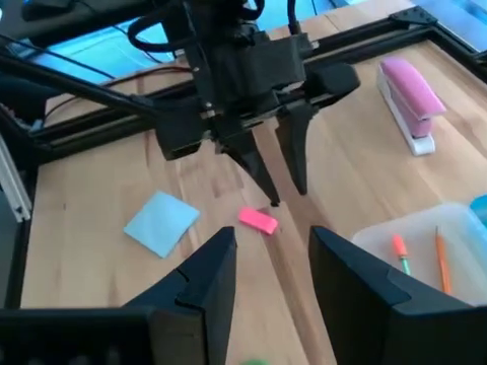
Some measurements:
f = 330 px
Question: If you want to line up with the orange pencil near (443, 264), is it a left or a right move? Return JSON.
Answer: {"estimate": "right"}

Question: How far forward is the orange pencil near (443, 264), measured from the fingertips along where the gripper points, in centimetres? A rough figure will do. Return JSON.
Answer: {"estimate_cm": 21}

